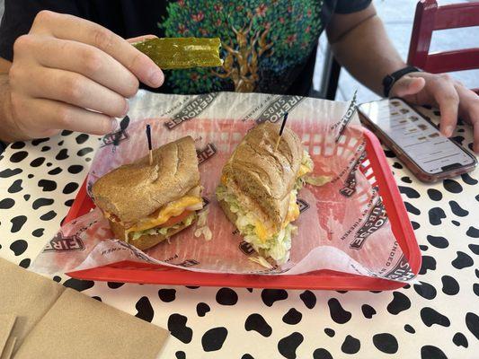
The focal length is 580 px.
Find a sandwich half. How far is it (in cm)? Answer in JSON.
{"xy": [264, 188], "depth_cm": 49.1}
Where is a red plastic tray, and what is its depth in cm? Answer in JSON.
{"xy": [305, 280], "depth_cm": 44.2}
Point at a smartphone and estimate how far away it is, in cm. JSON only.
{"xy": [415, 140], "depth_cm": 56.8}
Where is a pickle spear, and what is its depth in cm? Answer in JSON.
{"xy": [181, 52], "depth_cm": 45.4}
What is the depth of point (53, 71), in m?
0.429
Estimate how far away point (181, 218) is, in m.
0.496
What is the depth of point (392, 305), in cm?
44.0
